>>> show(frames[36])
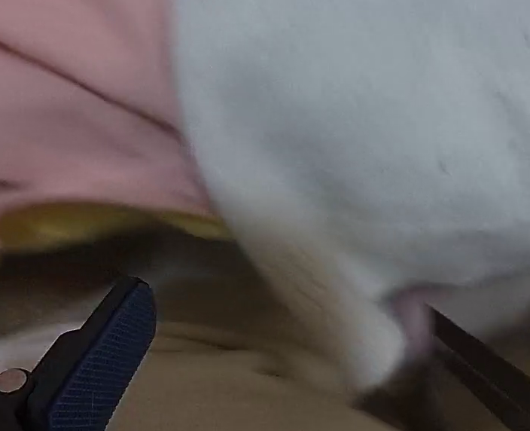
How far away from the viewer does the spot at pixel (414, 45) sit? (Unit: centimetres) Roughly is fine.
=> 14 centimeters.
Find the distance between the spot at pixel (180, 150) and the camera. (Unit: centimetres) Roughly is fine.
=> 14 centimeters.
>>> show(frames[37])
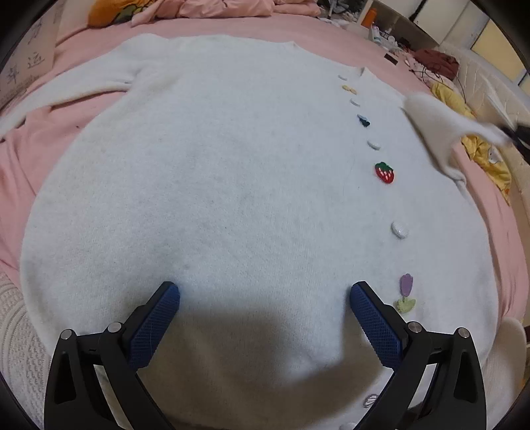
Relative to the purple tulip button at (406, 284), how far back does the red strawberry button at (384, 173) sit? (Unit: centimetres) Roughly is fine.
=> 4 centimeters.
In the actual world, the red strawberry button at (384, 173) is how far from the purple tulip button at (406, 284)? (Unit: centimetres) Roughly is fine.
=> 9 centimeters.
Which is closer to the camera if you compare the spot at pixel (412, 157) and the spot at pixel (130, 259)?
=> The spot at pixel (130, 259).
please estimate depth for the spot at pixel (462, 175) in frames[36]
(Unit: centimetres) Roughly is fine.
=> 15 centimeters.
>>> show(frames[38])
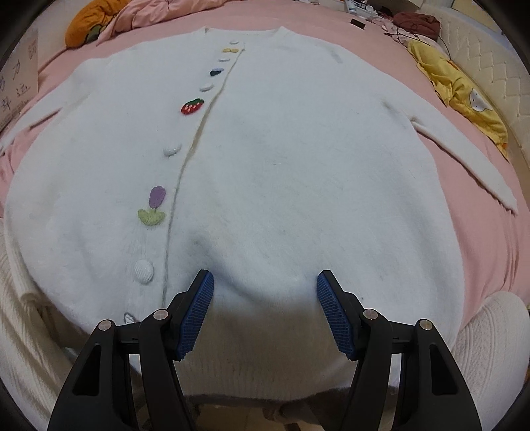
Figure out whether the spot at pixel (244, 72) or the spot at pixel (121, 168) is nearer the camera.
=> The spot at pixel (121, 168).
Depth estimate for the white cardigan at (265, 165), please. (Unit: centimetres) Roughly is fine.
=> 14 centimeters.
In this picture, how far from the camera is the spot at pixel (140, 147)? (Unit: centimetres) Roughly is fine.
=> 14 centimeters.
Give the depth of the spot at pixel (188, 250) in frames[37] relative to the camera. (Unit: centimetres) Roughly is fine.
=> 10 centimeters.
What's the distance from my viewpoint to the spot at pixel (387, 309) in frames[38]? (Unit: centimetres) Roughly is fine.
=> 11 centimeters.
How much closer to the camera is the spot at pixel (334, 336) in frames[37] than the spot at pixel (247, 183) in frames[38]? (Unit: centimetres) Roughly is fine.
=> 4 centimeters.
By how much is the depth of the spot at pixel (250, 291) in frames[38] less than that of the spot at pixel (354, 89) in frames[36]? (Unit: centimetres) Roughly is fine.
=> 3 centimeters.
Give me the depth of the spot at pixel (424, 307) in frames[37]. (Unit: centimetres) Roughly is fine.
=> 11 centimeters.
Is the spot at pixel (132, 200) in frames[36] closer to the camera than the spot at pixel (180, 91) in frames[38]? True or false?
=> True.
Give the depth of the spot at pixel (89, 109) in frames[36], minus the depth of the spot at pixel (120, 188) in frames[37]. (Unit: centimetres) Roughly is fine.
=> 4 centimeters.
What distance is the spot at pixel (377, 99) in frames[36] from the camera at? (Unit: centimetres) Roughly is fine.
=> 14 centimeters.
